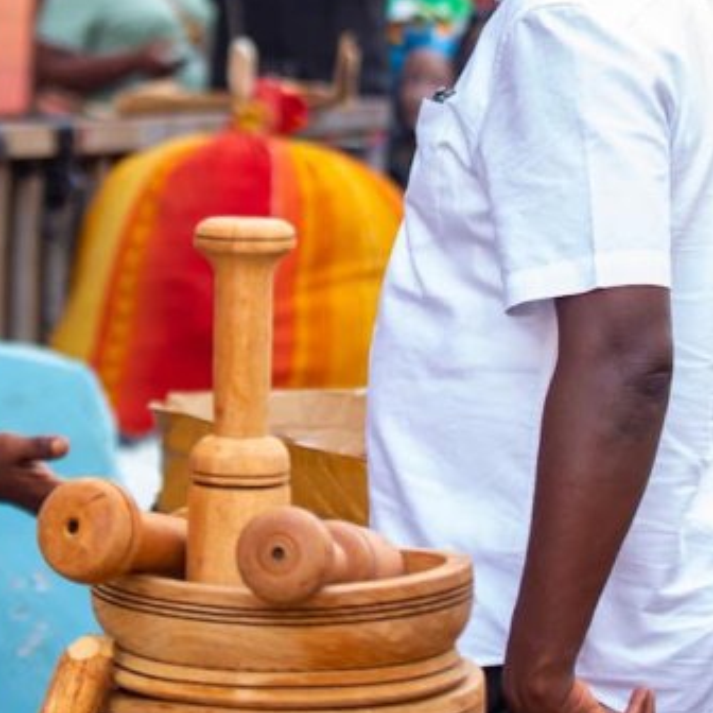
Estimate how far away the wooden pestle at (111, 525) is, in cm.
217.6
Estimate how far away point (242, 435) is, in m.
2.273
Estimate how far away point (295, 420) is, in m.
3.287
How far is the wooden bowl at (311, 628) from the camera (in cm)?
215.4
